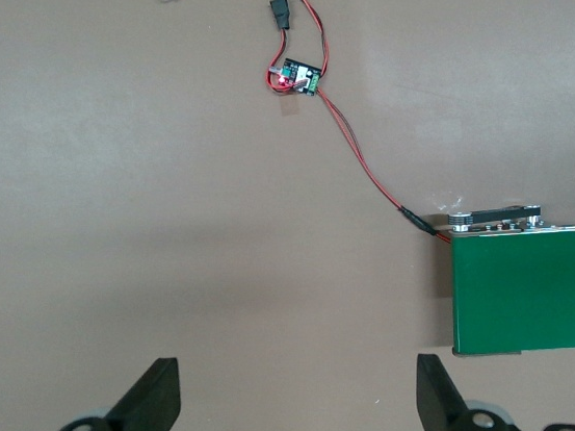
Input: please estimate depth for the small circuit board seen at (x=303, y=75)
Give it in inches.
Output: 20.2 in
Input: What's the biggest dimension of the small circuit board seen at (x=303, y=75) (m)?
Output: 0.049 m
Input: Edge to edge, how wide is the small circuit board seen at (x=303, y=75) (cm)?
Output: 3.3 cm
